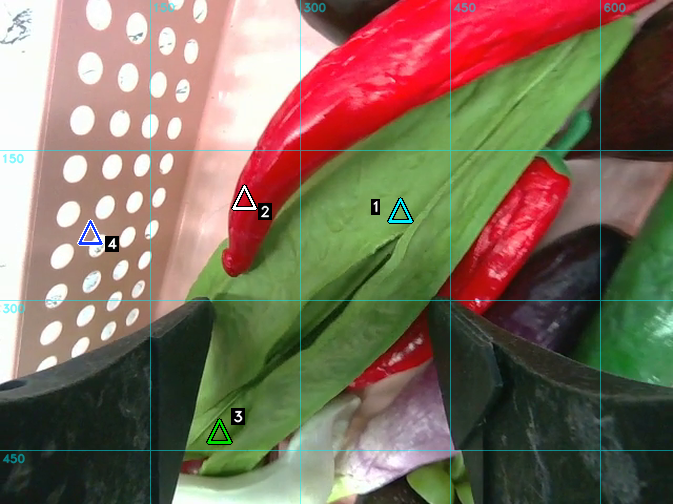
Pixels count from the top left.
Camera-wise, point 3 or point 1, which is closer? point 1
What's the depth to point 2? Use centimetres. 11.0
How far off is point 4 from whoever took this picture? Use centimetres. 13.7
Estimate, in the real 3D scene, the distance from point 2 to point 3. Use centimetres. 9.0
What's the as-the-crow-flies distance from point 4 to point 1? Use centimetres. 10.2
